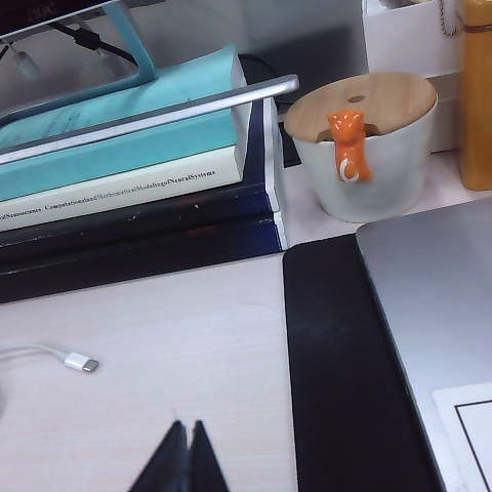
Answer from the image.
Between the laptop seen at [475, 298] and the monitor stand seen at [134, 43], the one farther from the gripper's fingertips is the monitor stand.
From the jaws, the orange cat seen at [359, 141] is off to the right as seen in the photo.
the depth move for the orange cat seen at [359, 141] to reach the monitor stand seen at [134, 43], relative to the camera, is farther
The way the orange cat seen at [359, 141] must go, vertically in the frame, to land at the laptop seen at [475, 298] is down.
